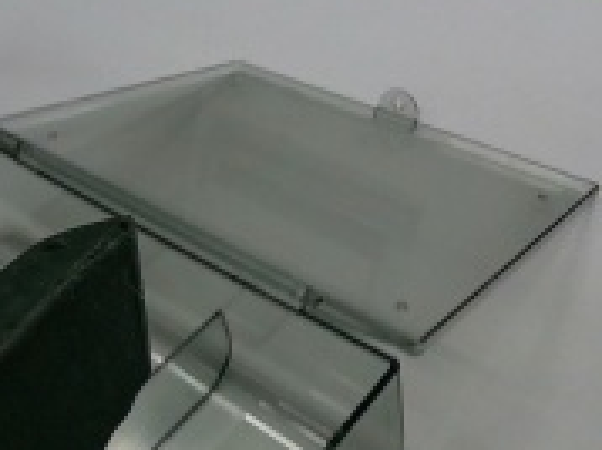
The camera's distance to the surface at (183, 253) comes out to 20.4 cm.
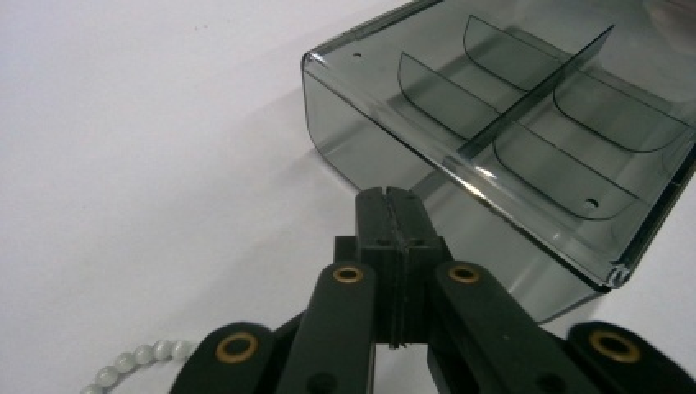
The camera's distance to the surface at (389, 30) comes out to 15.9 cm.
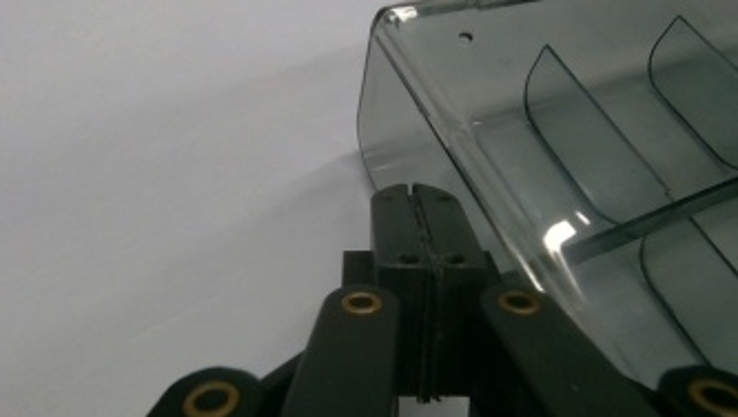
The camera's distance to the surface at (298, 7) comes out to 17.8 cm.
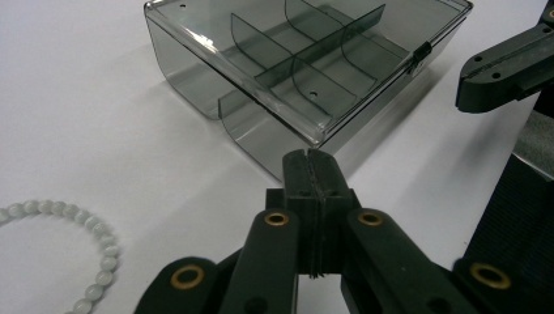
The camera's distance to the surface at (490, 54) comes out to 12.9 cm.
